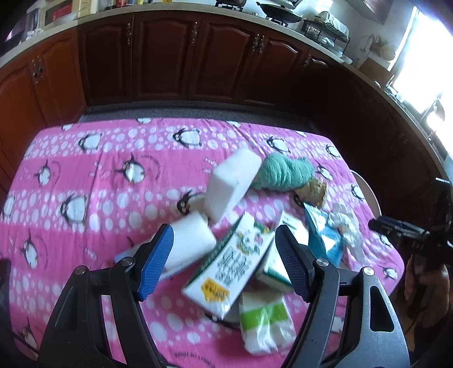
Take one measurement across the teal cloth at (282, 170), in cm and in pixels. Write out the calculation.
Actual size ≈ 5.9 cm
Edges: (281, 191), (284, 155)
Size in pixels = √((284 − 281)² + (191 − 155)²) = 36 px
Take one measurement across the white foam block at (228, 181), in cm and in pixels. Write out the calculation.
Actual size ≈ 9.7 cm
Edges: (208, 215), (249, 149)
Size in pixels = √((249 − 208)² + (215 − 149)²) = 78 px
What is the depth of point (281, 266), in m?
0.170
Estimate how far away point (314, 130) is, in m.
1.520
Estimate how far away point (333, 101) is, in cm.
119.4
